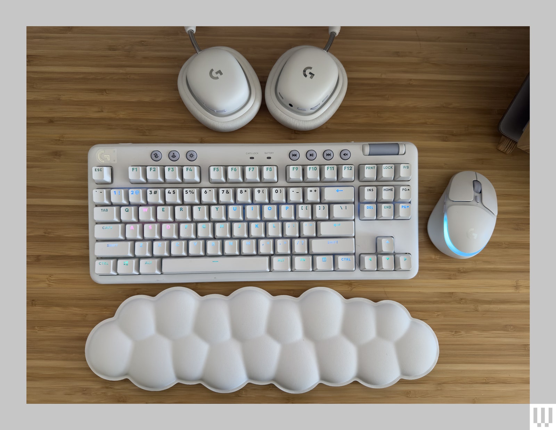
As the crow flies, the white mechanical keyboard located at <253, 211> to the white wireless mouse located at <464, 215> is 232 millimeters.
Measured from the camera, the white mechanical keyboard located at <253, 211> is 477 millimeters away.
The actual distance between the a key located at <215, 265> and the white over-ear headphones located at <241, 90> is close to 197 millimeters.
